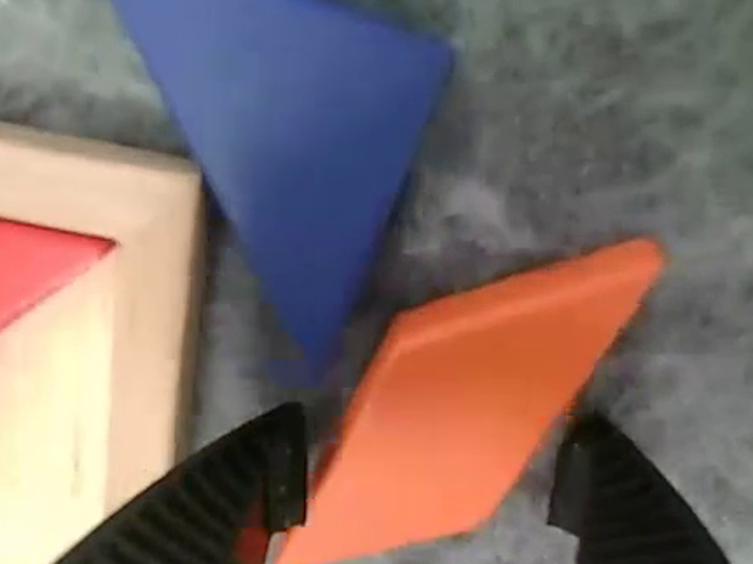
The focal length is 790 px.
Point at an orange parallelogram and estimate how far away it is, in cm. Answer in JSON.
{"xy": [472, 374], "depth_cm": 10.6}
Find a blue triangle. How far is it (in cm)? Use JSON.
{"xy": [301, 98], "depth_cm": 9.5}
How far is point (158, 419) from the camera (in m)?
0.112
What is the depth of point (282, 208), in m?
0.100
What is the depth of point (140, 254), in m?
0.103
